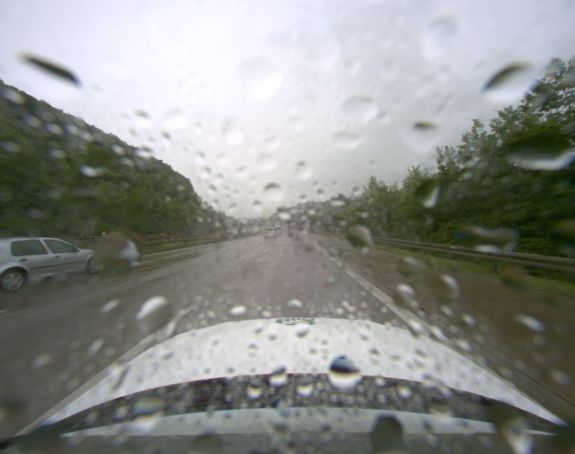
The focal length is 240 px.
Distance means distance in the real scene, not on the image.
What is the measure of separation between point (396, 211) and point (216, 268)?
21.0m

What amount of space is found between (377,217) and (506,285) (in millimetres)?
25176

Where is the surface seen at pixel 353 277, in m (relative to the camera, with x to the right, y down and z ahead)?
(2.04, 1.53, 7.42)

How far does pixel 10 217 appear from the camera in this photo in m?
32.5

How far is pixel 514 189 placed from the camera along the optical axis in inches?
500

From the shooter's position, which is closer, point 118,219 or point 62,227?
point 62,227

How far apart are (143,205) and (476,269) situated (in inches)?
2737

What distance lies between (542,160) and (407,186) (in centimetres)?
1313

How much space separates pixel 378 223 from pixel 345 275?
75.4 feet

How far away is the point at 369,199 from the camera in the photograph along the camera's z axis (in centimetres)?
3371

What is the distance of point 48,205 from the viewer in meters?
37.9

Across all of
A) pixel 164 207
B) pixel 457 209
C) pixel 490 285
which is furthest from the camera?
pixel 164 207

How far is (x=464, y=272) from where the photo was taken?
7.70 metres

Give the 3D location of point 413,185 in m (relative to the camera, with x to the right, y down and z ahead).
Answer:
(12.30, -4.00, 23.22)

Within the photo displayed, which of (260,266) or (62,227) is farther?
(62,227)

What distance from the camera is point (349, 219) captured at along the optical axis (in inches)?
1638

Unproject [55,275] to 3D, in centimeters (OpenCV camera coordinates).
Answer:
(-709, 147, 756)

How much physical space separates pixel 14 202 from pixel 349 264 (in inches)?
1803

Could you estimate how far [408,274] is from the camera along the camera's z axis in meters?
7.51

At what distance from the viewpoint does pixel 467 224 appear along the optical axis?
15.0m

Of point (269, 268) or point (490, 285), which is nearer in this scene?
point (490, 285)

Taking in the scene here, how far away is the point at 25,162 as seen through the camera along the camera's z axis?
33.9 metres

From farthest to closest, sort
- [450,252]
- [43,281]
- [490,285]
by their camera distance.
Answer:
[450,252] → [43,281] → [490,285]
